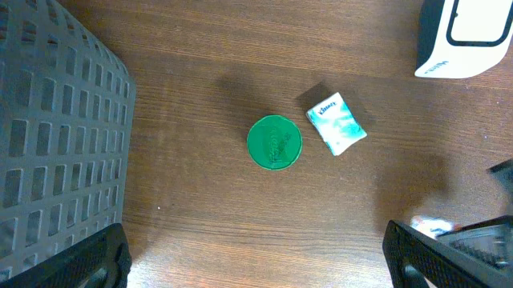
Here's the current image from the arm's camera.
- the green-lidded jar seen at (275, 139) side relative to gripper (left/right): Right
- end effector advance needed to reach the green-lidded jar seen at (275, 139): 21.1 cm
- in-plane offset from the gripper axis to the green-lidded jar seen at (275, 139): Right by 2.2 cm, down by 5.9 cm
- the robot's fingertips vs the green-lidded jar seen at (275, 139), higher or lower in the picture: Lower
